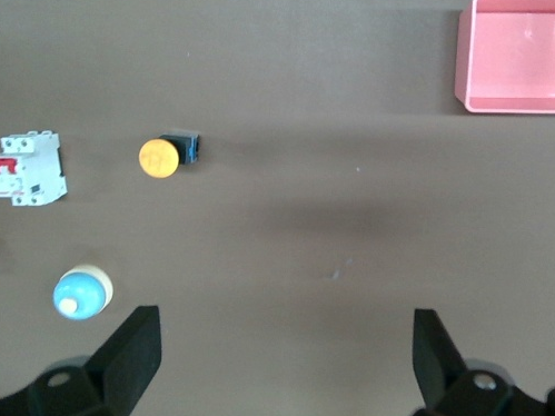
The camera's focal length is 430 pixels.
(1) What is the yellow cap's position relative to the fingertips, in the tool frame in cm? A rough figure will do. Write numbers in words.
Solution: Fifteen centimetres left, four centimetres up, twenty-seven centimetres forward
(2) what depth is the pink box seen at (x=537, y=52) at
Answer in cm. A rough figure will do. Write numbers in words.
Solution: Forty-six centimetres
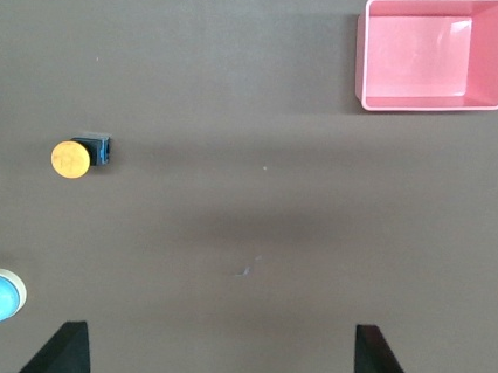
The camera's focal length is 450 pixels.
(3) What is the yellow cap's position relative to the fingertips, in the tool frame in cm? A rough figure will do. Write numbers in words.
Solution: Eighteen centimetres left, four centimetres up, thirty-one centimetres forward
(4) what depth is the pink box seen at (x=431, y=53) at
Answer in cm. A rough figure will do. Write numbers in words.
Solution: Fifty-one centimetres
